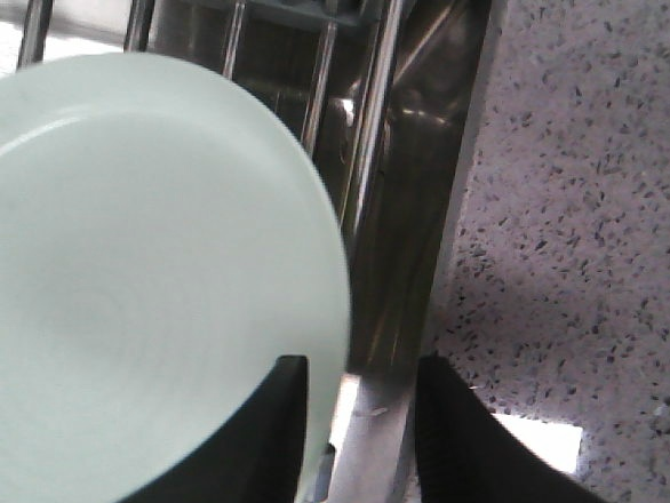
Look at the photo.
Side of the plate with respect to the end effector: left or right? Left
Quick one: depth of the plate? 17.6 cm
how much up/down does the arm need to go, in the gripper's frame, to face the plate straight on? Up by 1.1 cm
